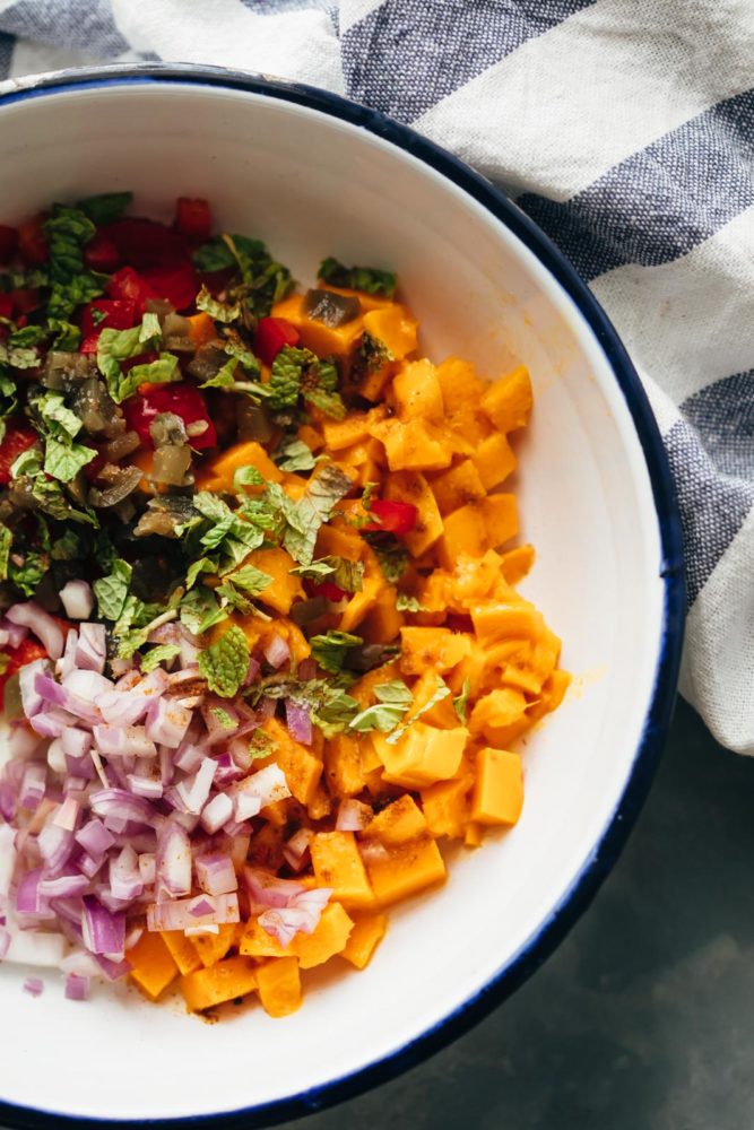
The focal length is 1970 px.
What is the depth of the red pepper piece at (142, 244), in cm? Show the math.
Endpoints: (114, 245), (187, 245)
Real size ≈ 1.7 cm
Apparent size = 187 − 114 = 73 px
Distance from the camera = focal length × real size / apparent size = 1970 × 1.7 / 73 = 45.9 cm
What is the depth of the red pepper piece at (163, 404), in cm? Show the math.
Endpoints: (126, 417), (210, 417)
Real size ≈ 1.9 cm
Apparent size = 210 − 126 = 84 px
Distance from the camera = focal length × real size / apparent size = 1970 × 1.9 / 84 = 44.6 cm
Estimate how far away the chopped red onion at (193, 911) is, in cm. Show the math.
Endpoints: (146, 921), (239, 906)
Real size ≈ 2.1 cm
Apparent size = √((239 − 146)² + (921 − 906)²) = 94 px
Distance from the camera = focal length × real size / apparent size = 1970 × 2.1 / 94 = 44.0 cm
